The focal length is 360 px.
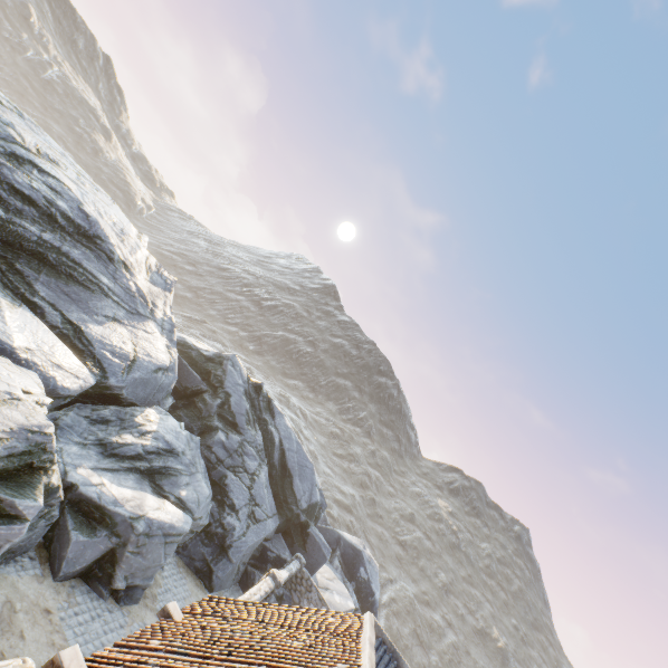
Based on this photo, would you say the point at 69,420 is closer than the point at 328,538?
Yes

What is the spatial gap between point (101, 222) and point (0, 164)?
12.4 feet

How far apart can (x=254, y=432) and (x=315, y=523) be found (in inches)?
411

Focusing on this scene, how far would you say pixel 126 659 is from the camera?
552 centimetres

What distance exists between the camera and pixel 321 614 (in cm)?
883

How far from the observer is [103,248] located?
15.7 meters

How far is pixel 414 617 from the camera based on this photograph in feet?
150

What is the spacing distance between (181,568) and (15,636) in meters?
8.28

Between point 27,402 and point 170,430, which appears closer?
point 27,402

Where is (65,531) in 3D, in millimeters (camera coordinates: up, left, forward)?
(-5555, 7540, 10155)

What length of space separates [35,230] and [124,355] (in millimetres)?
5254

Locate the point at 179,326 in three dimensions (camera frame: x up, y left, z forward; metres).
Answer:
(1.16, 26.97, 63.10)

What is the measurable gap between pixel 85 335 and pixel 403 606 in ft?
168

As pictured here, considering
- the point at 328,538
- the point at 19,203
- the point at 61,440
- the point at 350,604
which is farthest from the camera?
the point at 328,538

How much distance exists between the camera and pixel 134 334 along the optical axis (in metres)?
15.7

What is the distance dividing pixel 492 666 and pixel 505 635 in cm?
1514

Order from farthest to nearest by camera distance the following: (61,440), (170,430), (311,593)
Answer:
(311,593)
(170,430)
(61,440)

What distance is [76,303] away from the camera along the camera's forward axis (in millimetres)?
13720

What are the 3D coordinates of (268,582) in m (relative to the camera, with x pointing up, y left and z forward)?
(-9.65, 2.53, 13.78)

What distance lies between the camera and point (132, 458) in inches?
518

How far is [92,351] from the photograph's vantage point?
42.2ft

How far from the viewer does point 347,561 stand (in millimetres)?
27761

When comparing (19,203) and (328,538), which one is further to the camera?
(328,538)
